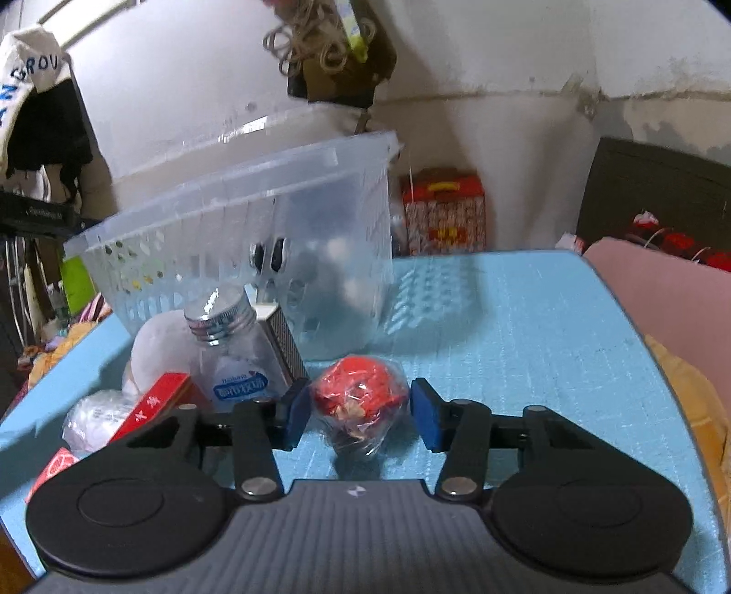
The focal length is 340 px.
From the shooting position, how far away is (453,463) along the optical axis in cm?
6.5

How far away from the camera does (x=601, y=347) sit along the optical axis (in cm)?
16.3

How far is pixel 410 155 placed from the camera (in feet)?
3.046

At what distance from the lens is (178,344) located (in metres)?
0.165

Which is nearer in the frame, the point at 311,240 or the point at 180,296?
the point at 311,240

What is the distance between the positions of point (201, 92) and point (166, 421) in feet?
3.622

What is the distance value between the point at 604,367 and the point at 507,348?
6.0 centimetres

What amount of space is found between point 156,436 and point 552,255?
1.021 feet

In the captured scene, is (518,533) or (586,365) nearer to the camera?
(518,533)

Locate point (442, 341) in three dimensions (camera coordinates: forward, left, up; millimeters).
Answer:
(203, -49, -21)

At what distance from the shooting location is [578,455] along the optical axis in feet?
0.189

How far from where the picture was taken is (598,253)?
2.098 feet

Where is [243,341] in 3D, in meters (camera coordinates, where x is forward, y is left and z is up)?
(0.139, 0.051, -0.015)

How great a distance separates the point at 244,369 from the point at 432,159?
0.956 metres

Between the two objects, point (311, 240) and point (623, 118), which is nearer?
point (311, 240)

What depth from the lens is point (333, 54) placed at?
1.975 ft

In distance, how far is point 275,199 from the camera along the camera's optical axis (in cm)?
15.7

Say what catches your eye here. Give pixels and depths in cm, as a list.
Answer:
- perforated plastic basket (256, 219): 16.2 cm
- red box (156, 402): 12.7 cm
- blue tabletop (526, 329): 19.6 cm
